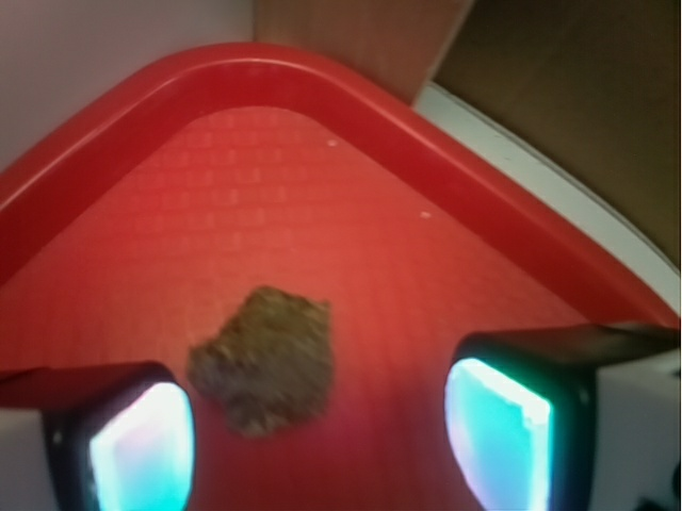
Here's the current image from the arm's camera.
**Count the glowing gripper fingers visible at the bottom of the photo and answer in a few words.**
Two fingers

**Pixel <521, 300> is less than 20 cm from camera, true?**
Yes.

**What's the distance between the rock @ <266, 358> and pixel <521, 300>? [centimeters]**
9.5 cm.

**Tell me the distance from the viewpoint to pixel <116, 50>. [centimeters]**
10.2 cm.

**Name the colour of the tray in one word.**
Red

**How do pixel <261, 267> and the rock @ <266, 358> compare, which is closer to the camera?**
The rock @ <266, 358>.

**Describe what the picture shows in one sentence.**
A rough brownish lump lies on a textured red tray between two gripper fingers with glowing blue-green pads.

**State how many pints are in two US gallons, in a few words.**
16 pints

